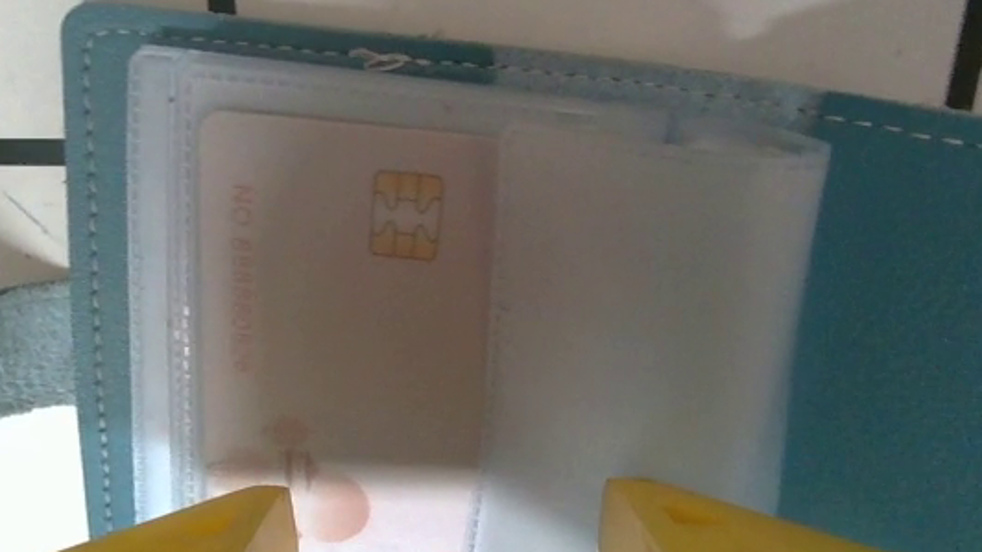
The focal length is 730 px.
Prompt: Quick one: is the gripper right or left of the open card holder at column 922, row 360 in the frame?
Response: left

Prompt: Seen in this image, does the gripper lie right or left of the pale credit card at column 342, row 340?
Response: right

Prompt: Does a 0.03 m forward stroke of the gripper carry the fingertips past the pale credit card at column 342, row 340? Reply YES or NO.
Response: YES

